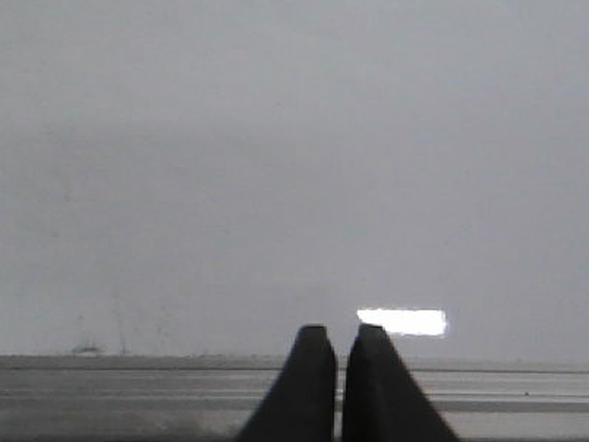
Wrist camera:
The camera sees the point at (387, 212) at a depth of 0.17 metres.
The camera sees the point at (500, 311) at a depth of 0.16 metres.
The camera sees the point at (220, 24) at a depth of 0.17 metres.
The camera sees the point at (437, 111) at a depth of 0.17 metres.
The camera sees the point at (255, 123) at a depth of 0.17 metres.
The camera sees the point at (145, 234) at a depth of 0.17 metres.
